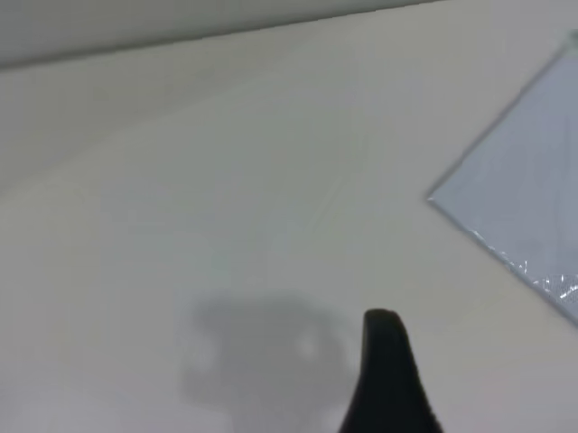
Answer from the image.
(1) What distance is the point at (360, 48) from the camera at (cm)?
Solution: 55.5cm
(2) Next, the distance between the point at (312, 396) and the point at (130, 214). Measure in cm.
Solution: 23.5cm
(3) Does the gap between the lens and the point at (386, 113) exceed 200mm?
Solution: Yes
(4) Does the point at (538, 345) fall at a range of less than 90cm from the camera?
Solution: Yes
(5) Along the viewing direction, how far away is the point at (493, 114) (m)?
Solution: 0.540m
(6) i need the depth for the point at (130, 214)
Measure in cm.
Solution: 51.9cm
